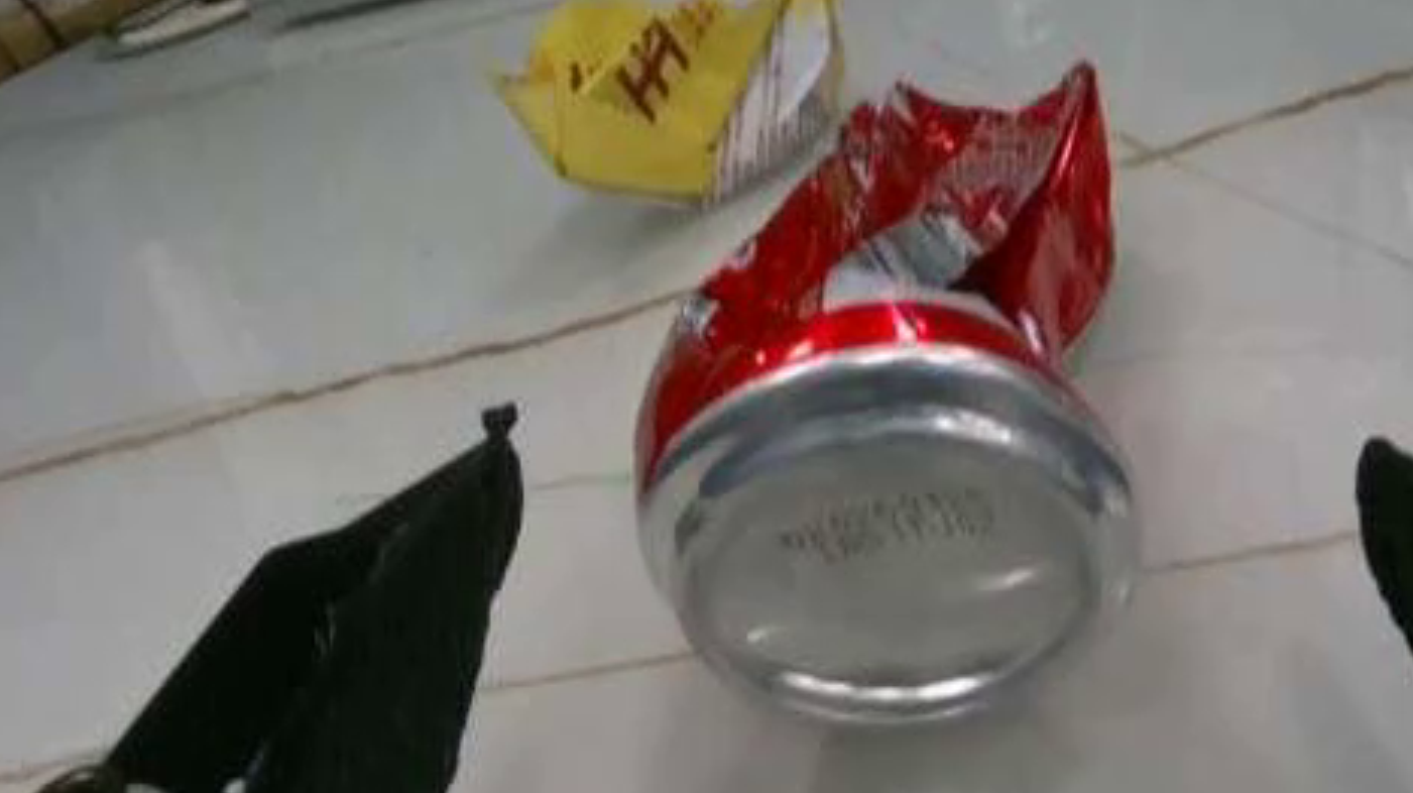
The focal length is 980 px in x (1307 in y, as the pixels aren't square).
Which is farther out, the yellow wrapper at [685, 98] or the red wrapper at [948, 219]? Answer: The more distant is the yellow wrapper.
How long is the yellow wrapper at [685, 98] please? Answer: 0.088 m.
